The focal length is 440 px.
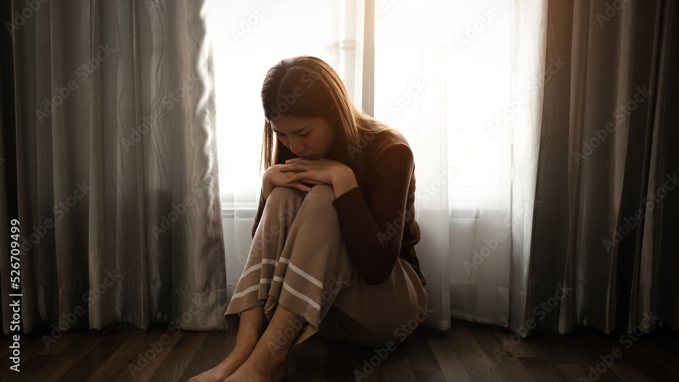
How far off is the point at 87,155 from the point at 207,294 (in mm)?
702

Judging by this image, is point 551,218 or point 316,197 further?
point 551,218

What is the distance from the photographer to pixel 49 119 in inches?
64.6

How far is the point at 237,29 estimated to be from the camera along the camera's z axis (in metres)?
1.68

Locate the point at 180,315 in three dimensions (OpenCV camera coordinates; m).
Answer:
(-0.59, 0.47, 1.64)

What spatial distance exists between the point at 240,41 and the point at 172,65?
27 centimetres

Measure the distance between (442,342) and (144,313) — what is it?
3.57ft

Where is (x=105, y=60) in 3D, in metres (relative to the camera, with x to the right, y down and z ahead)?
(-0.87, -0.48, 1.63)

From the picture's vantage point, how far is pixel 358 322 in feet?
4.21

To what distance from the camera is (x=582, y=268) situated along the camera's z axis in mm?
1630

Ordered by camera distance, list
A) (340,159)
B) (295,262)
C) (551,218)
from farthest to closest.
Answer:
(551,218) > (340,159) > (295,262)

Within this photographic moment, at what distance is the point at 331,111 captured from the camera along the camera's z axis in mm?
1291

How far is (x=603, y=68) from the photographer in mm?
1579

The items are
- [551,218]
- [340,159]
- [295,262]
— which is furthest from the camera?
[551,218]

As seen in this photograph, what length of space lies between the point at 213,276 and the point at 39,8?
3.82 feet

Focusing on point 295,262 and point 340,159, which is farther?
point 340,159

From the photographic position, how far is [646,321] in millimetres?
1562

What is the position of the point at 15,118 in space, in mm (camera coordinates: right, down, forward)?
(-1176, -264, 1595)

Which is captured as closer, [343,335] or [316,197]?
[316,197]

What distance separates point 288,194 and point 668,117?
4.67 feet

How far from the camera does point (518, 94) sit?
159cm

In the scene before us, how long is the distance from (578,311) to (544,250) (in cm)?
26

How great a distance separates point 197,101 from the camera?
159 cm
